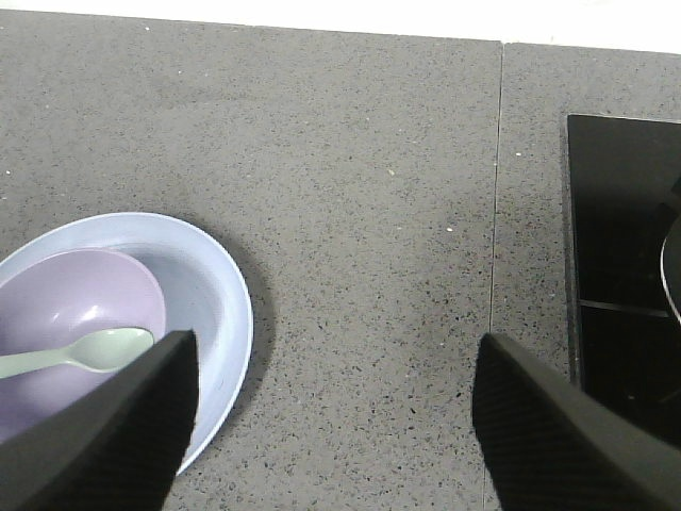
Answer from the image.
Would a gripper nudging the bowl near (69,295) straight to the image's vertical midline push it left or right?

Right

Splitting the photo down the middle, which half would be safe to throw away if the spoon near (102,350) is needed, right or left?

Right

